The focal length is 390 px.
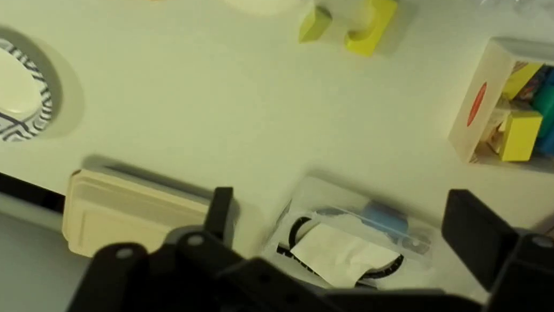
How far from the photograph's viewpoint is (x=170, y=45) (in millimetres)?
466

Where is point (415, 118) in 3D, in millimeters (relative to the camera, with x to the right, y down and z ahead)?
(172, -46, 497)

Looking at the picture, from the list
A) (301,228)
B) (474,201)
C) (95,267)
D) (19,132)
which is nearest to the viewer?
(95,267)

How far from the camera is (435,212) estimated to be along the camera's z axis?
580 millimetres

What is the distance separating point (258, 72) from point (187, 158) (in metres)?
0.17

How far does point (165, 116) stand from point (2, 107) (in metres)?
0.23

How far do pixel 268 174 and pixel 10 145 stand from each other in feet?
1.25

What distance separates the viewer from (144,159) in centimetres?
56.2

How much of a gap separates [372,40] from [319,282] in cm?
42.1

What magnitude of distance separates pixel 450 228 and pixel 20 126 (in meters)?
0.55

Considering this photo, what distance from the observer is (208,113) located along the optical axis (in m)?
0.51

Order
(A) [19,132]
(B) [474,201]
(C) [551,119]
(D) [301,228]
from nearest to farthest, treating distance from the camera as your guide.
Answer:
(B) [474,201] → (C) [551,119] → (A) [19,132] → (D) [301,228]

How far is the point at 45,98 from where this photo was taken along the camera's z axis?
480 mm

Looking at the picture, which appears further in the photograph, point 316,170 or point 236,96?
point 316,170

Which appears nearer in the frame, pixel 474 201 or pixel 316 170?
pixel 474 201

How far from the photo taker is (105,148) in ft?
1.82

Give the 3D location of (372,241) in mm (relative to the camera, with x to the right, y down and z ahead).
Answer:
(146, 131, 606)

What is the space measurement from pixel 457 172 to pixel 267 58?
0.30 meters

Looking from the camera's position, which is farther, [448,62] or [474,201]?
[448,62]

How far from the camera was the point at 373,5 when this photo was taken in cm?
41.1

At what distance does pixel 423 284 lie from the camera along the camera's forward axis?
66.0cm

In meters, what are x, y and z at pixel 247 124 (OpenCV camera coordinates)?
(-0.040, -0.042, 0.518)

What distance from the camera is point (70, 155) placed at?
568mm
